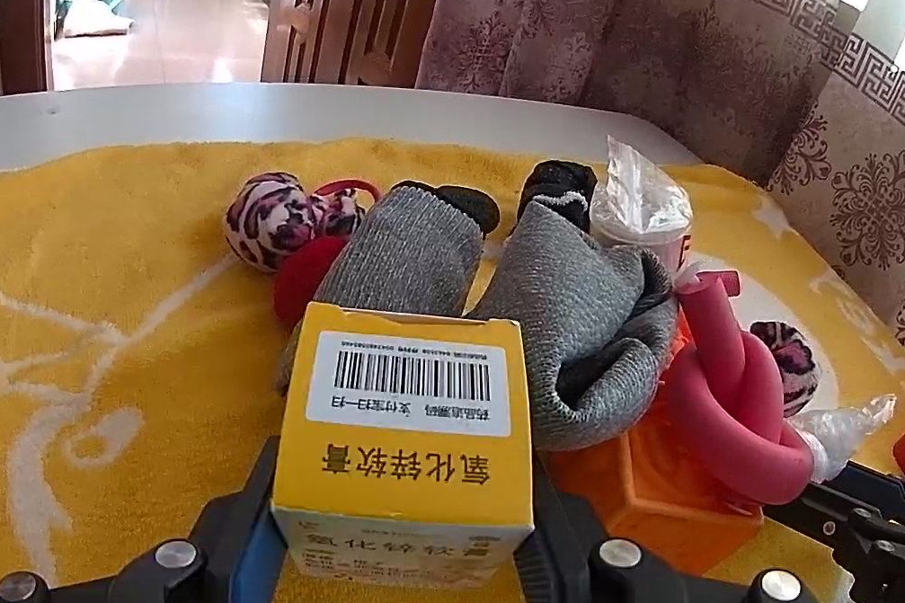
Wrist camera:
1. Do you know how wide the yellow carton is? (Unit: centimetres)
About 4.3cm
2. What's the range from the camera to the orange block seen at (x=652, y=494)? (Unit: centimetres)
About 13.3cm
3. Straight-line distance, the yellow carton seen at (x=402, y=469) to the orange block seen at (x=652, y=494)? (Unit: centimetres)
About 8.5cm
